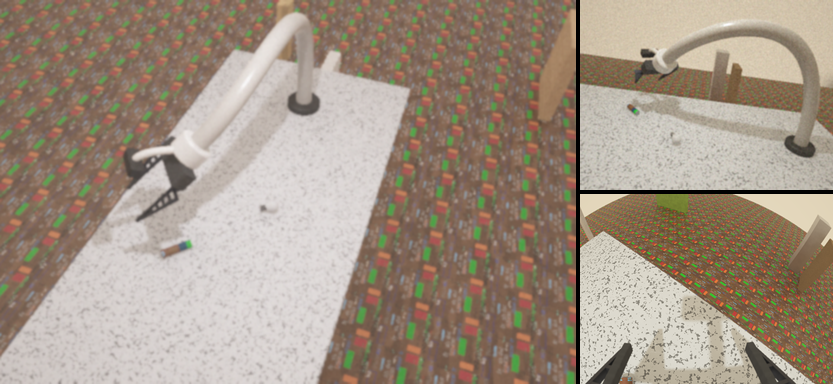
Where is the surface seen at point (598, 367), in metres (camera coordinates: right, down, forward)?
(-0.155, 0.112, 0.127)

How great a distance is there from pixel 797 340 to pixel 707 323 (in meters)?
1.472

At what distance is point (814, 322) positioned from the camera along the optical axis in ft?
4.365

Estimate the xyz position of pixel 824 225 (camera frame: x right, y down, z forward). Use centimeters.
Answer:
(141.2, -78.1, 106.6)

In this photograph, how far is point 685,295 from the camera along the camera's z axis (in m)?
0.216

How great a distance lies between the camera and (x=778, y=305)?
54.25 inches

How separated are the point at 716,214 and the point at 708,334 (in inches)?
105.71

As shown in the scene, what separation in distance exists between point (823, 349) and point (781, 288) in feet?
3.247

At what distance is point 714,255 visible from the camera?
1.663 meters

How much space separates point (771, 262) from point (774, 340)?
1106 millimetres

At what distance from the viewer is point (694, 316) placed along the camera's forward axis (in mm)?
197

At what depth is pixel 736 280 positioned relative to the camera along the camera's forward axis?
1.480m

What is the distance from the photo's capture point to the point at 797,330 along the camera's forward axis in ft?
4.050

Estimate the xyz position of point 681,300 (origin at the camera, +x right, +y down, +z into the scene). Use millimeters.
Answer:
(-39, 18, 210)

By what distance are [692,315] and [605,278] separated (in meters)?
0.188

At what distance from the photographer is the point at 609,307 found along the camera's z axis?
7.24 inches

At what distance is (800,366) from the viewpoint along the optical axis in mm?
1010

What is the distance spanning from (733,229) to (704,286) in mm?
1324
